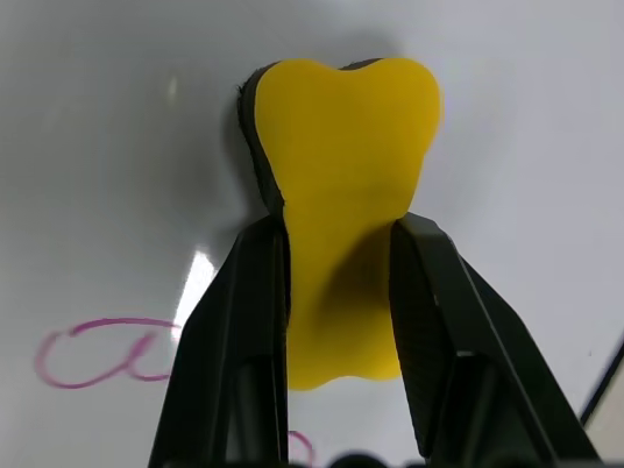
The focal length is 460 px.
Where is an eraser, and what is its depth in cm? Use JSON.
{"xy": [344, 190], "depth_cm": 8.5}
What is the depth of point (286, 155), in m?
0.082
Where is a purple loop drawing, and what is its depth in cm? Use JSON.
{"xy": [94, 354], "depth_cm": 11.4}
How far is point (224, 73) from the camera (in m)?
0.098
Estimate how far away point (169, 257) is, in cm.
10.9
